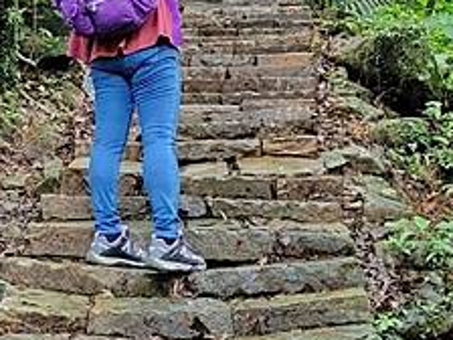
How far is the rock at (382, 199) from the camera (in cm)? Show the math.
Opposite edges: (362, 209), (410, 209)
Physical size ≈ 24.7 cm
Apparent size = 410 - 362 = 48 px
Focal length ≈ 1050 px
Distance from the camera = focal length * physical size / apparent size = 1050 * 24.7 / 48 = 540.3 cm
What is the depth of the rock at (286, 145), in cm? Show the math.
Opposite edges: (261, 145), (318, 146)
Physical size ≈ 30.3 cm
Apparent size = sqrt((318 - 261)^2 + (146 - 145)^2) = 57 px
Distance from the camera = focal length * physical size / apparent size = 1050 * 30.3 / 57 = 558.2 cm
